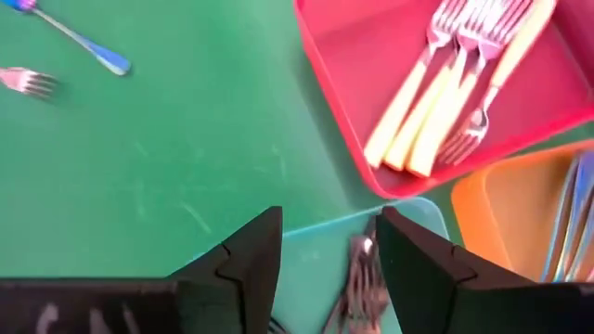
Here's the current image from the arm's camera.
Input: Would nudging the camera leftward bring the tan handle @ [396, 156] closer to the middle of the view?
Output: No.
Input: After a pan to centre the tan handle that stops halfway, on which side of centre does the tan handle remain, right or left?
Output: Right.
